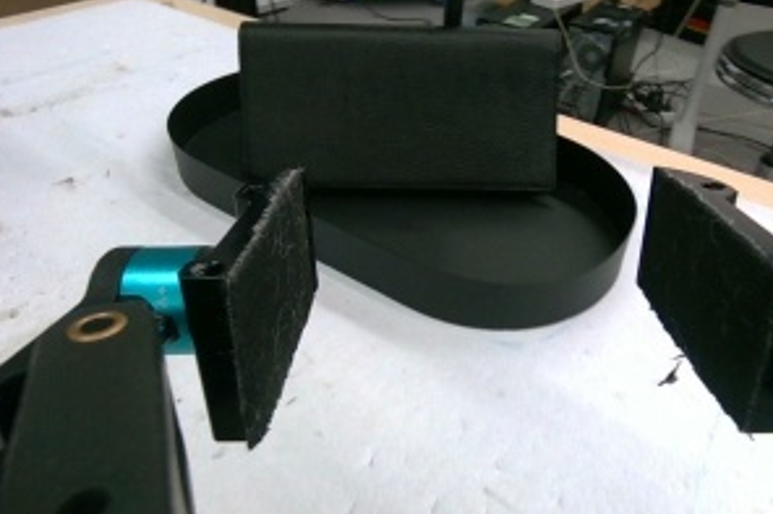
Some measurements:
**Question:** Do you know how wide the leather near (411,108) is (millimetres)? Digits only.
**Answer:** 89

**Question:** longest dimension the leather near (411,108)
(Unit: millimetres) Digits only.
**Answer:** 182

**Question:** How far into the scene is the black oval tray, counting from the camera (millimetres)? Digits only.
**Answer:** 303

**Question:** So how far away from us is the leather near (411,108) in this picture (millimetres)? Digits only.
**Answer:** 329

